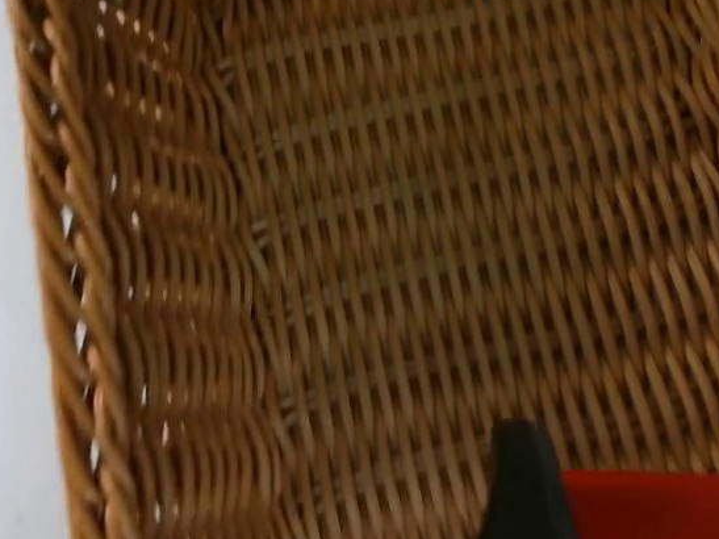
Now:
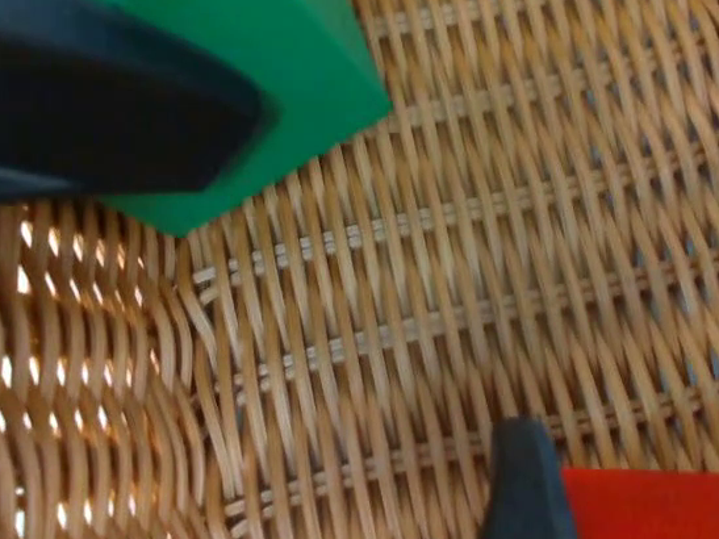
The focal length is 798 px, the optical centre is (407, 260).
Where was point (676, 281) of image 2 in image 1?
[627, 232]
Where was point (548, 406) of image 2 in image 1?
[527, 328]
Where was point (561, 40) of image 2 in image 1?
[541, 39]
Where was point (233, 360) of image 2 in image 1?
[283, 291]
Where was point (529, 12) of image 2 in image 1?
[516, 17]
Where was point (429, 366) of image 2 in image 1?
[435, 297]
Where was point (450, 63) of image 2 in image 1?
[452, 58]
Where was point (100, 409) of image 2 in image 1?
[192, 320]
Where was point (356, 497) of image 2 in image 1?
[380, 394]
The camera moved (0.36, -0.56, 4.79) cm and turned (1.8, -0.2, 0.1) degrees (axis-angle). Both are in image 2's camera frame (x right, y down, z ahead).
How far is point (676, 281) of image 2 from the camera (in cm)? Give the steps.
Match in image 1: (627, 232)
Lens distortion: small
Corrected for the turn = (627, 232) rotated by (-1.8, 0.2, -0.1) degrees = (630, 257)
Shift in x = 630 − 676 = -46 px
Pixels from centre = 630 − 407 = 223 px
Depth = (focal length × move right − pixels from centre × move ahead) / shift = (798 × 0.36 − 223 × 4.79) / (-46) = (287.28 − 1068.17) / (-46) = -780.89 / (-46) = 17.0 cm
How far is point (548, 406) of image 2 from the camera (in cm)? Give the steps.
Match in image 1: (527, 328)
Lens distortion: small
Corrected for the turn = (527, 328) rotated by (-1.8, 0.2, -0.1) degrees = (530, 353)
Shift in y = 353 − 406 = -53 px
Pixels from centre = 353 − 260 = 93 px
Depth = (focal length × move down − pixels from centre × move ahead) / shift = (798 × (-0.56) − 93 × 4.79) / (-53) = (-446.88 − 445.47) / (-53) = -892.35 / (-53) = 16.8 cm
